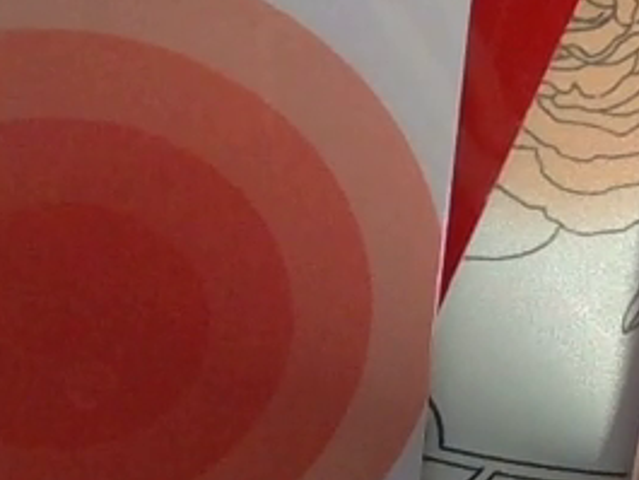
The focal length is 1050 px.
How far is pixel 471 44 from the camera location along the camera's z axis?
0.079 meters

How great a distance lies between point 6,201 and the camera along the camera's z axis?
78 millimetres

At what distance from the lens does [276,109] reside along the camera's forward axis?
7.8cm

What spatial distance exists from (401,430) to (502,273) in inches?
0.60

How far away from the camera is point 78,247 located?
7.9 centimetres

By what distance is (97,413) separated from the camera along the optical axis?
0.084 m

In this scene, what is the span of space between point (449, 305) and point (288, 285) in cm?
1.3

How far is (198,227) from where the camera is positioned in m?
0.080

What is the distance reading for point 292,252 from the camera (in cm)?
8.2

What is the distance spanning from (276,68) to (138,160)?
0.037ft

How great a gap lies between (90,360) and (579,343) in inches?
1.53

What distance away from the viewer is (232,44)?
7.7 centimetres

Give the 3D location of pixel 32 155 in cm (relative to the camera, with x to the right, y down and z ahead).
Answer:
(-1.9, -0.6, 7.7)

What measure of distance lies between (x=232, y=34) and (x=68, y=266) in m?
0.020

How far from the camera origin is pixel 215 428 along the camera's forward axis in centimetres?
8.5

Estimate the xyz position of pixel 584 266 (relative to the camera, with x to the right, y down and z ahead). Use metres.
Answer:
(0.022, 0.002, 0.087)

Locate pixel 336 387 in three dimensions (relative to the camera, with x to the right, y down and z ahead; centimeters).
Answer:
(0.2, 1.2, 8.6)
